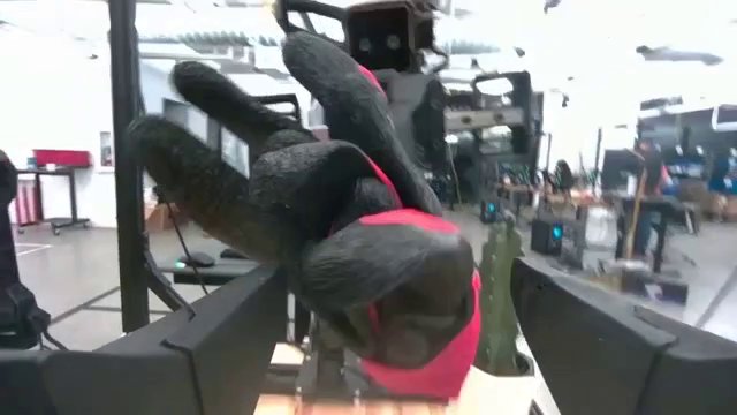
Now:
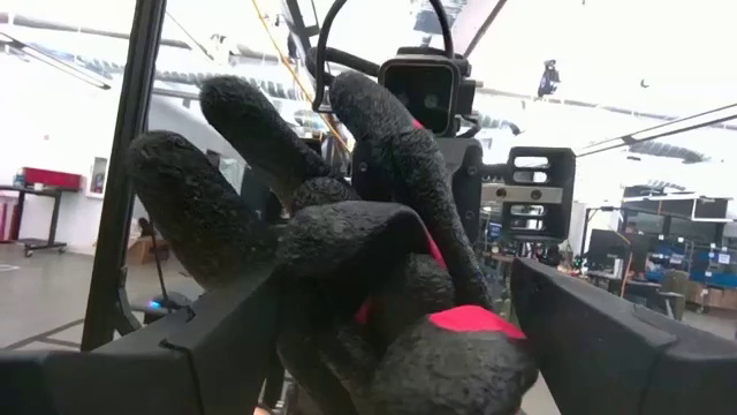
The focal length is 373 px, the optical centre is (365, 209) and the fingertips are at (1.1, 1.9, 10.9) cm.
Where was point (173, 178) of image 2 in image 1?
[163, 149]
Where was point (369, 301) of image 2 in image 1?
[334, 224]
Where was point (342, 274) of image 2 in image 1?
[303, 204]
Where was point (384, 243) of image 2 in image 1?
[330, 172]
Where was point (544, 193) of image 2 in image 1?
[505, 114]
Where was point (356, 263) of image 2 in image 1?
[309, 190]
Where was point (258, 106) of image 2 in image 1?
[215, 81]
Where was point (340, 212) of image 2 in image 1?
[288, 153]
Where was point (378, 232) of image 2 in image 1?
[320, 163]
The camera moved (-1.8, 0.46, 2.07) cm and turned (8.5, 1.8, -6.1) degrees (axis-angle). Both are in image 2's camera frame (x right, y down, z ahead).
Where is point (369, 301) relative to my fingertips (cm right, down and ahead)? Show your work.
Match in image 1: (334, 224)
Lens distortion: small
Corrected for the turn = (334, 224) rotated by (-8.5, -1.8, 6.1) degrees = (317, 276)
Shift in x = 317 − 369 = -52 px
Pixels from centre = 317 − 365 = -48 px
Depth = (focal length × move right − pixels from centre × move ahead) / shift = (373 × (-1.8) − (-48) × 2.07) / (-52) = (-671.4 − (-99.36)) / (-52) = -572.04 / (-52) = 11.0 cm
Right of the camera = (x − centre x) × depth / focal length = (369 − 365) × 11.0 / 373 = 0.1 cm
Down from the camera = (y − centre y) × depth / focal length = (301 − 209) × 11.0 / 373 = 2.7 cm
From the fingertips = (right, down, depth) − fingertips = (0.1, 2.7, 11.0) − (1.1, 1.9, 10.9) = (-1.0, 0.8, 0.1) cm
Between the fingers? yes
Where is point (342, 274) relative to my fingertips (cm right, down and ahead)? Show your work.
Match in image 1: (303, 204)
Lens distortion: small
Corrected for the turn = (303, 204) rotated by (-8.5, -1.8, 6.1) degrees = (288, 252)
Shift in x = 288 − 342 = -54 px
Pixels from centre = 288 − 365 = -77 px
Depth = (focal length × move right − pixels from centre × move ahead) / shift = (373 × (-1.8) − (-77) × 2.07) / (-54) = (-671.4 − (-159.39)) / (-54) = -512.01 / (-54) = 9.5 cm
Right of the camera = (x − centre x) × depth / focal length = (342 − 365) × 9.5 / 373 = -0.6 cm
Down from the camera = (y − centre y) × depth / focal length = (274 − 209) × 9.5 / 373 = 1.7 cm
From the fingertips = (right, down, depth) − fingertips = (-0.6, 1.7, 9.5) − (1.1, 1.9, 10.9) = (-1.7, -0.2, -1.4) cm
Between the fingers? yes
